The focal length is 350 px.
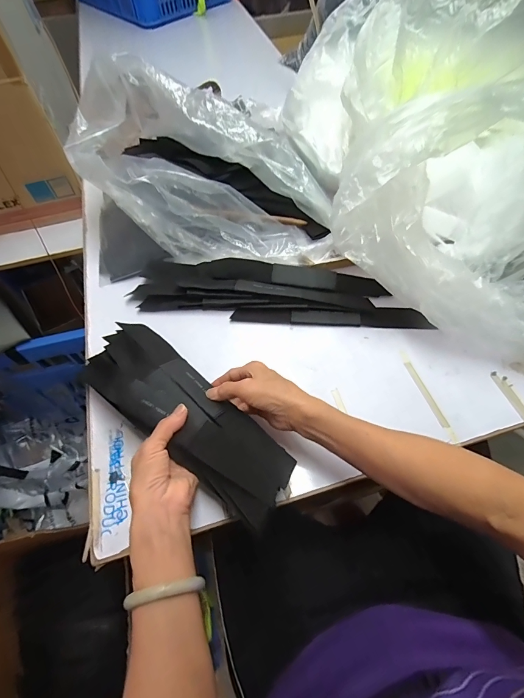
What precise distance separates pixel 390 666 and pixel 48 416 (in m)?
1.103

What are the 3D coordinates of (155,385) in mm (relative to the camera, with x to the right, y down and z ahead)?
(-127, 44, 413)

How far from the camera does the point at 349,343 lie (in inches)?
20.54

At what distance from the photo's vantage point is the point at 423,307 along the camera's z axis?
0.463 metres

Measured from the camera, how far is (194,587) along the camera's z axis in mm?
306

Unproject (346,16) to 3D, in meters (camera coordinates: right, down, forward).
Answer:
(0.148, -0.581, 0.603)

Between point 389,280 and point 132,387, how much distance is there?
357mm

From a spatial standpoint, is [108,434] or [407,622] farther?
[108,434]

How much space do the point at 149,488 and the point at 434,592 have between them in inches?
13.46

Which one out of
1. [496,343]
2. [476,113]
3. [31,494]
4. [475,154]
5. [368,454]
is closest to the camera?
[368,454]

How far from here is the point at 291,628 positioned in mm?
403

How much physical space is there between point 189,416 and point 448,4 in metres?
0.538

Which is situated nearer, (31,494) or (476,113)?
(476,113)

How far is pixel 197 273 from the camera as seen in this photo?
0.568m

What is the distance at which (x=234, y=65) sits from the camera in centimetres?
109.0

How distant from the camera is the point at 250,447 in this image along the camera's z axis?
0.377m

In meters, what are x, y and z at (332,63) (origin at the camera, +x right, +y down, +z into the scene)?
(0.116, -0.468, 0.567)

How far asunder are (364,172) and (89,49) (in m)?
1.245

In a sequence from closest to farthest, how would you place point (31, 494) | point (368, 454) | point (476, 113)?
point (368, 454) → point (476, 113) → point (31, 494)

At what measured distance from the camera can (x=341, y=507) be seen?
43.8cm

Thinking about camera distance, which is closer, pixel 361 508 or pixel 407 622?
pixel 407 622

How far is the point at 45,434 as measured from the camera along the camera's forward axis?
3.558 ft

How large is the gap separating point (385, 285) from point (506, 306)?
0.153m
